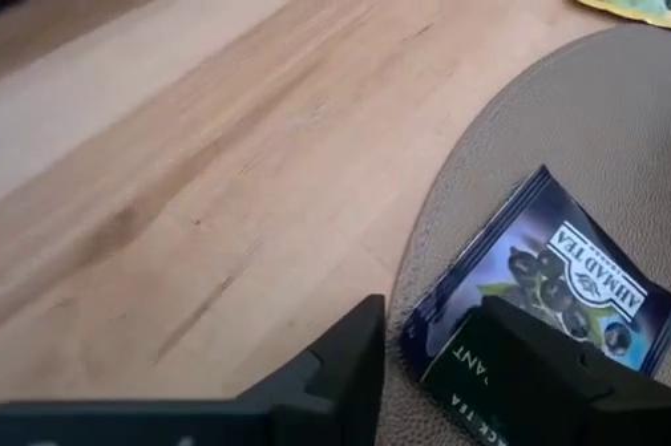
Could you tell me how far to the left or right the dark navy blackcurrant tea packet at x=544, y=260 is from the fingers? Answer in cm.
Answer: Right 2.8cm.
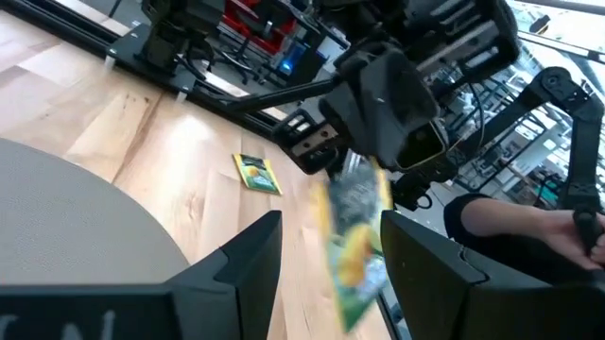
Could you tell me how far to the left or right the yellow-green packet at x=255, y=169 is from the fingers? Answer in cm.
Answer: Left 8.6cm.
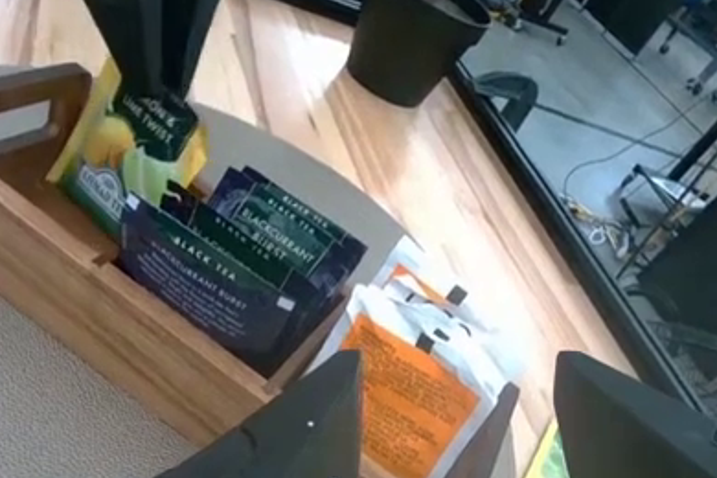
Could you tell me how far to the left or right the yellow-green tea packet at x=135, y=147 is from the fingers? Answer in cm.
Answer: Left 12.7cm.
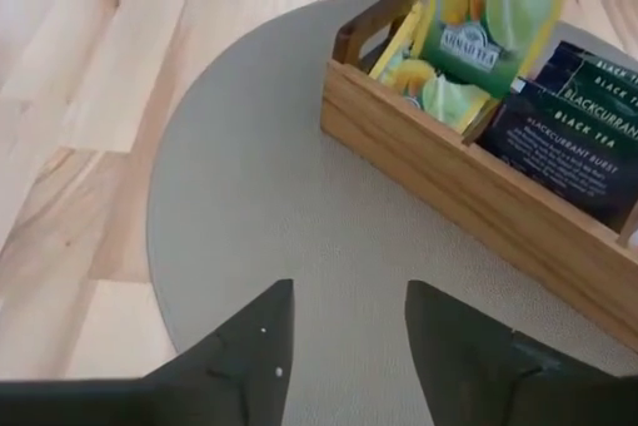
Could you tell me how far to the left or right the tea packet at x=627, y=108 is from the fingers? Answer in cm.
Answer: Right 12.8cm.
